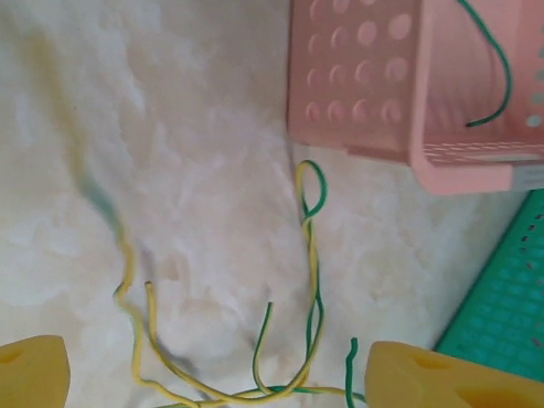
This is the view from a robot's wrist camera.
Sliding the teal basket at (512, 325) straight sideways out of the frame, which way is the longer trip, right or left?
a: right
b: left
b: left
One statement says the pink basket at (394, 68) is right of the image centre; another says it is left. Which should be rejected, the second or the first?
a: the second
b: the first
a: the second
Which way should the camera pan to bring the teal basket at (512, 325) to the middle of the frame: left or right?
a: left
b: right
b: right
